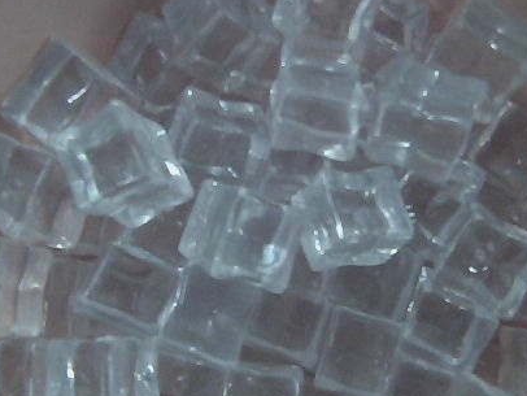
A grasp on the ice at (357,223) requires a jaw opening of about 2.6cm.
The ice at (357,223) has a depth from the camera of 15.5cm.
